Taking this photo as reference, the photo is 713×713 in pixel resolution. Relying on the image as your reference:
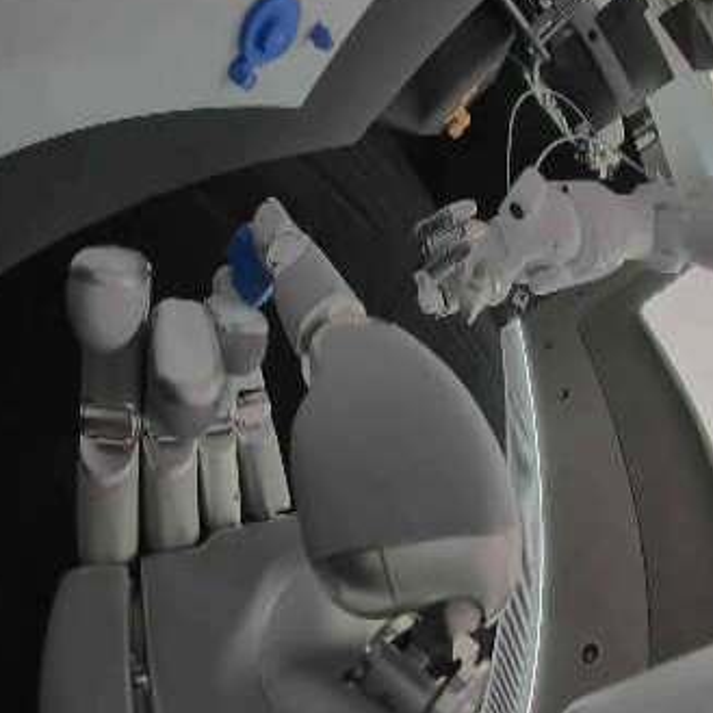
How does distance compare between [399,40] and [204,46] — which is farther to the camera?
[399,40]

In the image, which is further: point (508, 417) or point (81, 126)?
point (508, 417)

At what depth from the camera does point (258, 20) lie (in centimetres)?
15.2

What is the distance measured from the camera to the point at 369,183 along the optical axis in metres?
1.614

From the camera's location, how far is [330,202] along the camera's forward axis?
4.064 feet

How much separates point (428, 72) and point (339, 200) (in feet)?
2.017

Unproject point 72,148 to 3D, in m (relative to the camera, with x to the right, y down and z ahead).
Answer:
(-0.182, -0.115, 0.113)

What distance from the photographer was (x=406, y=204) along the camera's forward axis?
1952mm

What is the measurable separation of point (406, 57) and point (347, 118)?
0.515 ft

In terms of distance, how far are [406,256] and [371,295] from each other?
53.3 cm

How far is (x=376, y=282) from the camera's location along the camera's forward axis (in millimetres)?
1303

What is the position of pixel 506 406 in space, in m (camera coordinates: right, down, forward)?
(1.252, 0.325, 2.316)

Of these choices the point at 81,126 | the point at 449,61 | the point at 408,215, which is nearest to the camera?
the point at 81,126

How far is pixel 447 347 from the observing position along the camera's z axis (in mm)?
1686

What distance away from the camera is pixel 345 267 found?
45.98 inches

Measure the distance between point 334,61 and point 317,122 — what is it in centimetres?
12.4

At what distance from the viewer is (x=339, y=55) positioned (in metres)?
0.304

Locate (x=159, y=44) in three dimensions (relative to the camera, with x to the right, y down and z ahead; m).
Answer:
(-0.113, -0.161, 0.114)

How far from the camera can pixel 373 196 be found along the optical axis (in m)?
1.601

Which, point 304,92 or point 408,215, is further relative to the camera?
point 408,215

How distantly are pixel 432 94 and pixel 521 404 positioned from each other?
2003 millimetres

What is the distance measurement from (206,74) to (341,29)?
173 millimetres

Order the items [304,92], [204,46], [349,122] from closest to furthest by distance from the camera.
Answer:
[204,46] < [304,92] < [349,122]
